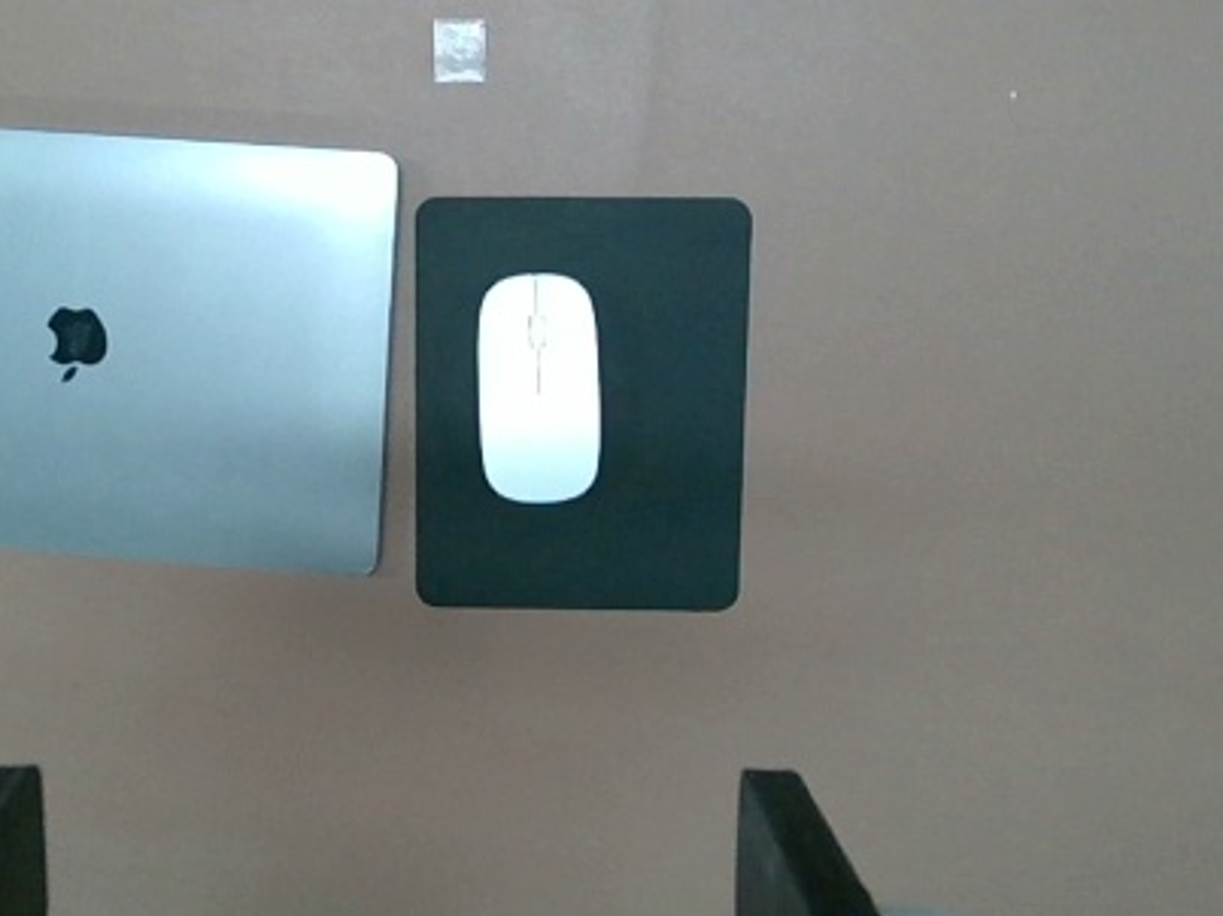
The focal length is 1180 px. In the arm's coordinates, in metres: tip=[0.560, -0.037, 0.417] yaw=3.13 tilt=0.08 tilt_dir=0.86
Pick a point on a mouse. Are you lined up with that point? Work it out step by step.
Mouse: at (535, 316)
Where the gripper would land: (491, 350)
Gap right in the image ≈ 0.022 m
Gap up in the image ≈ 0.016 m
Image right, in the arm's axes = (cos(yaw), sin(yaw)) = (cos(3.13), sin(3.13)) = (-1.000, 0.012)
Image up, in the arm's axes = (-sin(yaw), cos(yaw)) = (-0.012, -1.000)
Move = gap right · image right + gap up · image up = 0.022 · (-1.000, 0.012) + 0.016 · (-0.012, -1.000) = (-0.022, -0.016) m
Target = tip + move = (0.560, -0.037) + (-0.022, -0.016) = (0.538, -0.053) m
Length of the move = √((-0.022)² + (-0.016)²) = 0.027 m
Lined up (within 0.02 m)? 0.027 ≥ 0.02, so no
